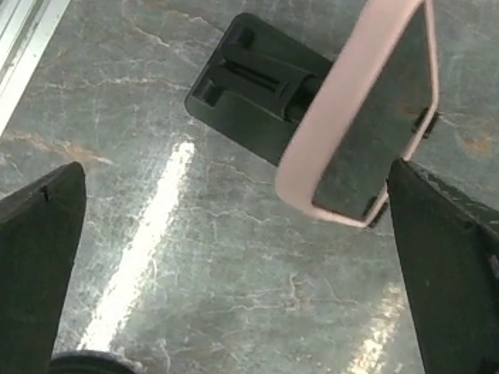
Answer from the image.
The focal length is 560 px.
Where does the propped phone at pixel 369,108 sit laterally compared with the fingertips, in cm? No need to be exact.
right: 4 cm
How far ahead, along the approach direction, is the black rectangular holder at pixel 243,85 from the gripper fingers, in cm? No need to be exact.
about 12 cm
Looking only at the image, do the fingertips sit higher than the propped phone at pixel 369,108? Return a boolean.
false
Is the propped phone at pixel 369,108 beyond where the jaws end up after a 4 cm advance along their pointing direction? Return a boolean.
false
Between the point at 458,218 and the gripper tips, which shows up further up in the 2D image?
the gripper tips
